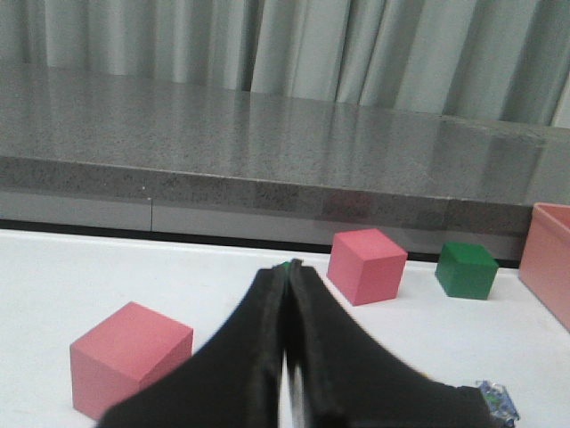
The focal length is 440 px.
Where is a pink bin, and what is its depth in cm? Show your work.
Location: (545, 263)
Edges: (544, 203), (544, 304)
Size in the image = 304 - 203 = 101 px
Real size ≈ 12.3 cm
Distance = focal length × real size / size in the image = 440 × 12.3 / 101 = 53.6 cm
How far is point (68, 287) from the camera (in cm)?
45.5
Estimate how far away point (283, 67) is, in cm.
113.9
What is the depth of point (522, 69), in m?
1.16
